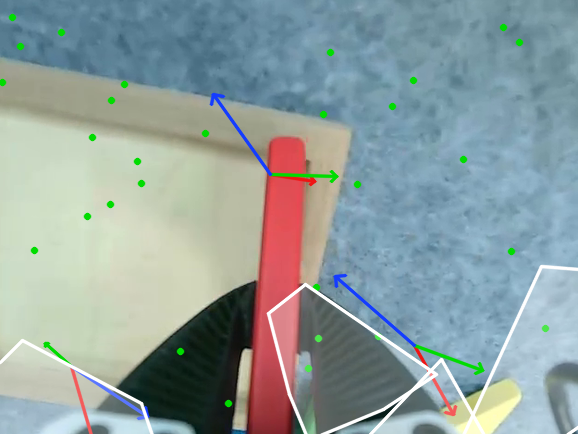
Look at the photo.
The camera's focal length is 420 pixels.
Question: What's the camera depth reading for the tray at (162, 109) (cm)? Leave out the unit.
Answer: 11.3

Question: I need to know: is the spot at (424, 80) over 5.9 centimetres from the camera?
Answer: yep

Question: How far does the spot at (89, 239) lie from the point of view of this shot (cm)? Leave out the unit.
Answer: 13.6

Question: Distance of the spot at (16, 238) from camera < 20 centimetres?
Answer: yep

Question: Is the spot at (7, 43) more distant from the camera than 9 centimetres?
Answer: yep

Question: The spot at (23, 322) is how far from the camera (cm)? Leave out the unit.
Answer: 14.8

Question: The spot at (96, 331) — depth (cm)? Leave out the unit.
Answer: 15.1

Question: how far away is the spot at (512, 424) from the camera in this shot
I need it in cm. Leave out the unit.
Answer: 16.6

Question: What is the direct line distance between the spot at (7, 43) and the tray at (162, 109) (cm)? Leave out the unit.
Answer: 4.6

